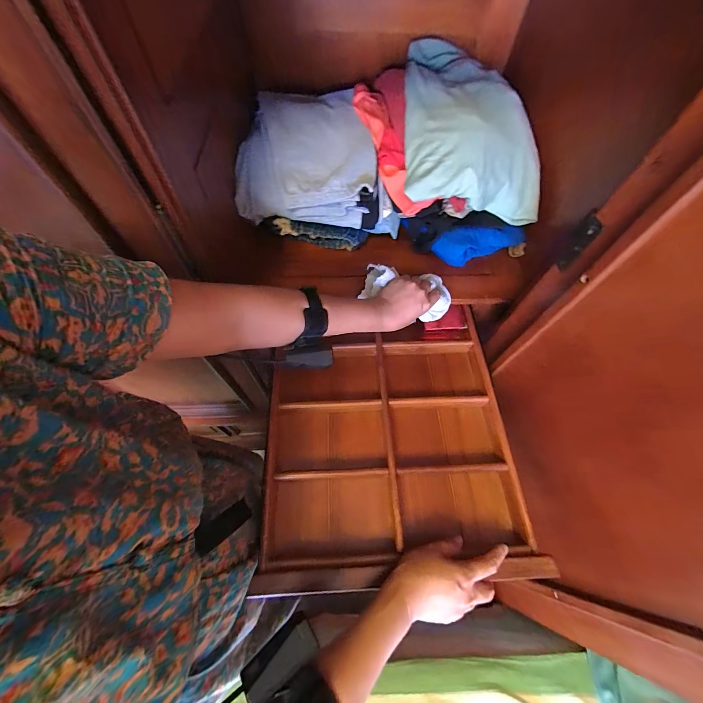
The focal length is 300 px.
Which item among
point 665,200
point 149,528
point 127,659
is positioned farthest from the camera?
point 665,200

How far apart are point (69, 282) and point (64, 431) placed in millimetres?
104

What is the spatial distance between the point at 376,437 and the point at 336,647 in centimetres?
27.0

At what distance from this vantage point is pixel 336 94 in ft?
1.931

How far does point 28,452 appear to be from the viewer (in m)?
0.184

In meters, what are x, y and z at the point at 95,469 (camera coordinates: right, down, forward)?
(-0.185, 0.085, 0.216)

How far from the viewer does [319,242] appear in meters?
0.615

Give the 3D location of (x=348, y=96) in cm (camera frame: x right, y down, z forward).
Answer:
(-0.5, -49.2, 57.8)

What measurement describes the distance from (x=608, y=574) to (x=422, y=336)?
1.441ft

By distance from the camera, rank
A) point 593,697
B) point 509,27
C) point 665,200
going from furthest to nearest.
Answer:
point 509,27, point 593,697, point 665,200

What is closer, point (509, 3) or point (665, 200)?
point (665, 200)

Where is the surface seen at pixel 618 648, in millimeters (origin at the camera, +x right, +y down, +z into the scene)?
(349, 388, 390)

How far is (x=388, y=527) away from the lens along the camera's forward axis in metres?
0.451

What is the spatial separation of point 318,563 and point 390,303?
0.391 meters

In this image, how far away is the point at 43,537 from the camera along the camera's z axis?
16.3cm

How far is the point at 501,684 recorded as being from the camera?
1.876ft

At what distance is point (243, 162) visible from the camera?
0.496 metres

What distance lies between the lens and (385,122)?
1.887 feet

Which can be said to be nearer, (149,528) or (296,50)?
(149,528)

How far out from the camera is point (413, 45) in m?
0.605

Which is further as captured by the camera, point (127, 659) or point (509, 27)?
point (509, 27)

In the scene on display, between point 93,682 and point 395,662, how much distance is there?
0.707 m

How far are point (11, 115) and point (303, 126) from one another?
1.299 ft
